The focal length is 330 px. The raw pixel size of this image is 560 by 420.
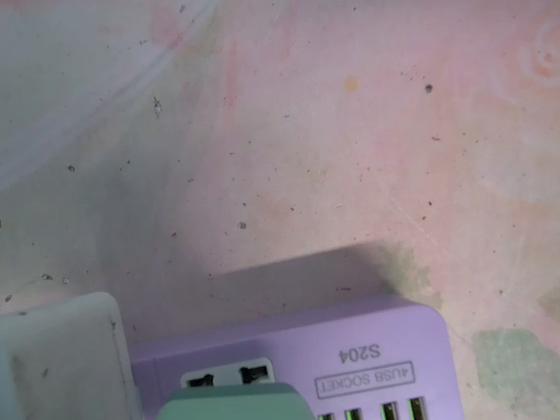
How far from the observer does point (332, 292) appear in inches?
5.72

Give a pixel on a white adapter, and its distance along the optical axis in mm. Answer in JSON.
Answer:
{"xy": [2, 389], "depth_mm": 58}

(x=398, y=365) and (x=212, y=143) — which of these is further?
(x=212, y=143)

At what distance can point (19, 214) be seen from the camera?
13.9 centimetres

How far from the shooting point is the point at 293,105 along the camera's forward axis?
152 mm

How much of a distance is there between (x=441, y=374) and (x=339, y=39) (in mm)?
130

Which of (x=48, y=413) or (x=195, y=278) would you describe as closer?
(x=48, y=413)

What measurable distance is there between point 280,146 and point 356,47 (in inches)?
1.98

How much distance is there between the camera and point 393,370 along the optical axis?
11.5cm

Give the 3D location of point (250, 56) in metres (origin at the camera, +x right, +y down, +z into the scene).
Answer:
(-0.014, -0.061, 0.153)

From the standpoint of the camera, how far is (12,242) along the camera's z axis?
0.137 m

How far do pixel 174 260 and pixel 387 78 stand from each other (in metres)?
0.116

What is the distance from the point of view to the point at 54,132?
0.472 feet

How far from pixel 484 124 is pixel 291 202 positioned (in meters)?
0.085

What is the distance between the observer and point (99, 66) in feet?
0.486

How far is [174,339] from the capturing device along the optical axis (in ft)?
0.433

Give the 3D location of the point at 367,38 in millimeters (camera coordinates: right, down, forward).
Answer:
(35, -66, 157)

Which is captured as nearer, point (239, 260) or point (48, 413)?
point (48, 413)
